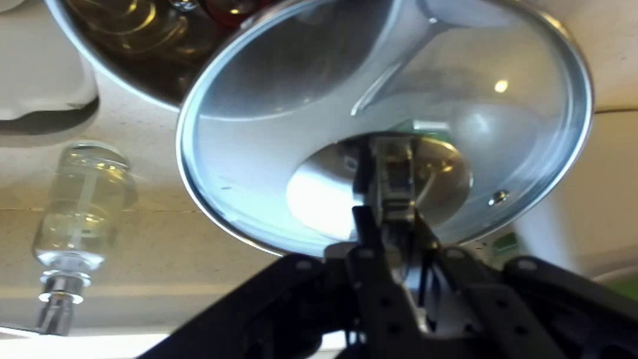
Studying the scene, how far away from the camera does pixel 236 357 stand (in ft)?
0.285

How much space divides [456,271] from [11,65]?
19.19 inches

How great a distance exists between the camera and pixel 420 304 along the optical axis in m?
0.136

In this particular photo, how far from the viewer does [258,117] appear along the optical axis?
0.181 meters

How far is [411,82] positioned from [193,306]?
419 mm

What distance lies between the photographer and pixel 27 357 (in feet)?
1.494

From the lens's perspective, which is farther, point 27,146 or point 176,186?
point 176,186

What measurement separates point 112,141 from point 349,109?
0.343m

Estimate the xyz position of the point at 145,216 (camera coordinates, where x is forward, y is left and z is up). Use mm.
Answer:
(541, 221, -47)

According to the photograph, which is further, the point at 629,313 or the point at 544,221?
the point at 544,221

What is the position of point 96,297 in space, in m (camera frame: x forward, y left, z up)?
(0.480, 0.252, -0.134)

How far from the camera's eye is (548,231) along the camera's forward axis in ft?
1.509

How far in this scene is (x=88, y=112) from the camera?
422mm

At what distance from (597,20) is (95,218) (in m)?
0.489

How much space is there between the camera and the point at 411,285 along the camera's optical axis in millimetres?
142

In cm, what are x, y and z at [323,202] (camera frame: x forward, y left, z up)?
(20.4, -0.2, -1.1)

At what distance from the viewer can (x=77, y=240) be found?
1.298 ft

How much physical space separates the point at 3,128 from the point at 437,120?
0.441m

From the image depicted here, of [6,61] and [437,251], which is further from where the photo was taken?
[6,61]

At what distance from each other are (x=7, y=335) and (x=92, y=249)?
157 millimetres

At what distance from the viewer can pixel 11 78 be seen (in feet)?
1.387

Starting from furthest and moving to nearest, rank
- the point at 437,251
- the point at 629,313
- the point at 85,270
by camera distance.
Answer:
1. the point at 85,270
2. the point at 437,251
3. the point at 629,313

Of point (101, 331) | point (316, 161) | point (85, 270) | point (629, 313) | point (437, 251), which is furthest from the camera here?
point (101, 331)
